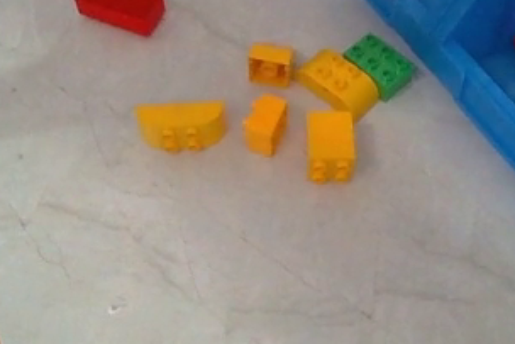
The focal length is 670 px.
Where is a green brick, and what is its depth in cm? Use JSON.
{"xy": [378, 63], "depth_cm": 51.8}
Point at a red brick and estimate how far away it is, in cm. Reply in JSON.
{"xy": [119, 4], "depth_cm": 53.1}
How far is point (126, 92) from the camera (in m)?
0.510
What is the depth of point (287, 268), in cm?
43.8
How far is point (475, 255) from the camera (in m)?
0.452
